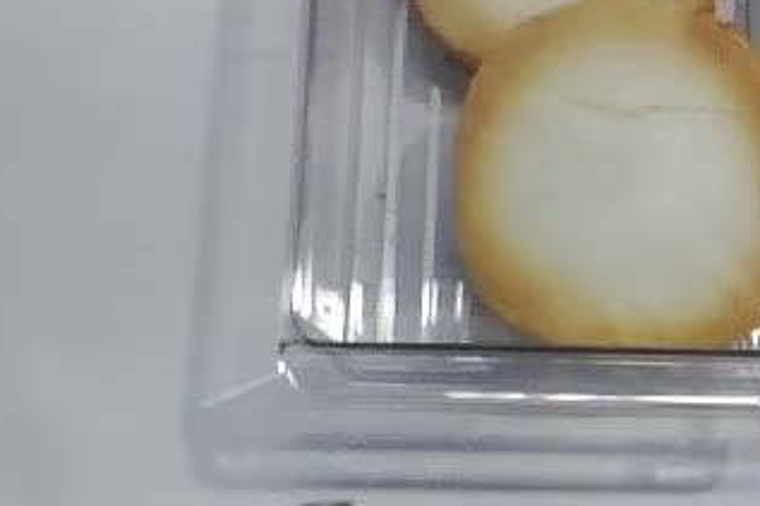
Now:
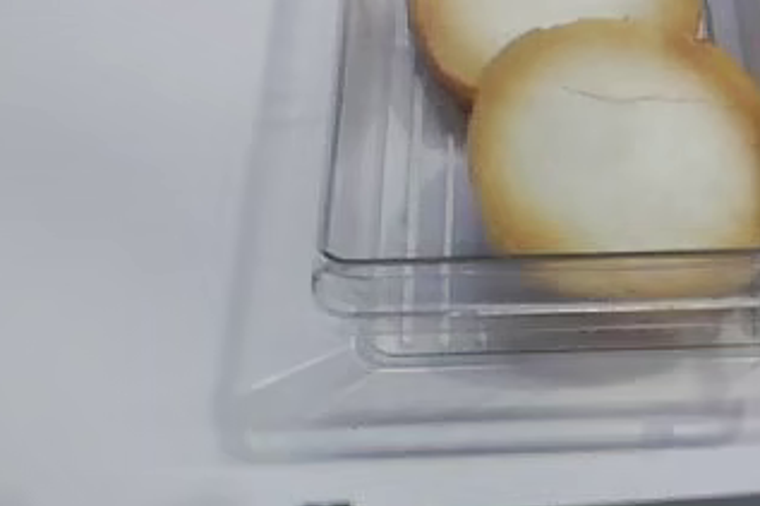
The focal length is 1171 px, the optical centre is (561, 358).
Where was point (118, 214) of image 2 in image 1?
[68, 168]
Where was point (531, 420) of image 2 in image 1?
[510, 454]
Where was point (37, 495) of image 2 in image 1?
out of view
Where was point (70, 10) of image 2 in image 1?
out of view
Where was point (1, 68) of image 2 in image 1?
out of view
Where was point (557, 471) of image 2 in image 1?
out of view
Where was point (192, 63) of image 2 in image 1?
out of view
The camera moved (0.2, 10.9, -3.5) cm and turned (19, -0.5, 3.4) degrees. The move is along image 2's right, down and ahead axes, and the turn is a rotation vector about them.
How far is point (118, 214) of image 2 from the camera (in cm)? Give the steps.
In image 1: (68, 168)
Lens distortion: small
Without the rotation = (68, 168) rotated by (-19, 0.5, -3.4) degrees = (78, 589)
Parallax in y = 589 - 214 = 375 px
Pixels from centre = 589 - 358 = 231 px
Depth = (focal length * move down - pixels from centre * move ahead) / parallax = (1171 * 10.9 - 231 * (-3.5)) / 375 = (12763.9 - (-808.5)) / 375 = 13572.4 / 375 = 36.2 cm
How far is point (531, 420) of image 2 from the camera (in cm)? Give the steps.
In image 1: (510, 454)
Lens distortion: small
Without the rotation = (510, 454) rotated by (-19, 0.5, -3.4) degrees = (535, 874)
Parallax in y = 874 - 420 = 454 px
Pixels from centre = 874 - 358 = 516 px
Depth = (focal length * move down - pixels from centre * move ahead) / parallax = (1171 * 10.9 - 516 * (-3.5)) / 454 = (12763.9 - (-1806)) / 454 = 14569.9 / 454 = 32.1 cm
